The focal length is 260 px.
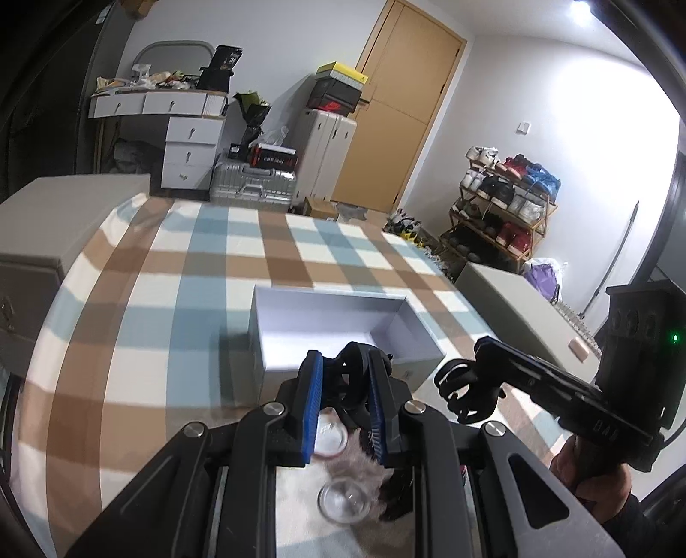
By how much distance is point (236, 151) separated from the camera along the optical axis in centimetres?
125.7

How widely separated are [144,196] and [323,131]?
1320 mm

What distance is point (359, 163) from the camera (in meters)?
2.147

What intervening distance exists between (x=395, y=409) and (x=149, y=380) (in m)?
0.222

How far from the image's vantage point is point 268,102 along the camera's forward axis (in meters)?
1.540

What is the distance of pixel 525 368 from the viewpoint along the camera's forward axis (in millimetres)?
120

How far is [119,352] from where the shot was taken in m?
0.185

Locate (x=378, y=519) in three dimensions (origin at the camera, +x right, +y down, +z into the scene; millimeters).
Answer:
(29, 183, 155)

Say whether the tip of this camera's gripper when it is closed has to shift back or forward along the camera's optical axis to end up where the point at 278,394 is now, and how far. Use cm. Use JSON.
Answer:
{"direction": "back", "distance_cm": 4.2}

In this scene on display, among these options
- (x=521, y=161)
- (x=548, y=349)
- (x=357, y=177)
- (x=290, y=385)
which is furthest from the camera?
(x=357, y=177)

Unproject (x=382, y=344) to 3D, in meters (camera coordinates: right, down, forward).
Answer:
(0.050, 0.066, 0.334)

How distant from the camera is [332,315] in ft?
0.979

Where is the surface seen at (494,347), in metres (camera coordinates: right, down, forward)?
(0.089, 0.032, 0.137)

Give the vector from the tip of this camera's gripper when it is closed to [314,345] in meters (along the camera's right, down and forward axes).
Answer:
(-0.032, 0.024, 0.165)

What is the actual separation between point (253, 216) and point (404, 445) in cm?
53.4

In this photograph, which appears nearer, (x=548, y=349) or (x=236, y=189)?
(x=548, y=349)

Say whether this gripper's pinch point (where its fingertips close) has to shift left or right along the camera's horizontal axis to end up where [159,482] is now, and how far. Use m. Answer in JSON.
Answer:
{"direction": "left", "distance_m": 0.047}

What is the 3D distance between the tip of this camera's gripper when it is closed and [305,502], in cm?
13.0

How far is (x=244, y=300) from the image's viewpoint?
1.028 ft

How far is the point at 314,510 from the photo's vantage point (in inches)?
5.90

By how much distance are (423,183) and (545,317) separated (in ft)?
7.011

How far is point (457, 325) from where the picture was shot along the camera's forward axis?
440 mm

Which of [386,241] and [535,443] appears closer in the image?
[535,443]

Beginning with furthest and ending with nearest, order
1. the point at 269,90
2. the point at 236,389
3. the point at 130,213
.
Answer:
1. the point at 269,90
2. the point at 130,213
3. the point at 236,389

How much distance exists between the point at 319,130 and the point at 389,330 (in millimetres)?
1500

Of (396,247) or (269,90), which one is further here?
(269,90)

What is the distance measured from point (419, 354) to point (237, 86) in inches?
82.24
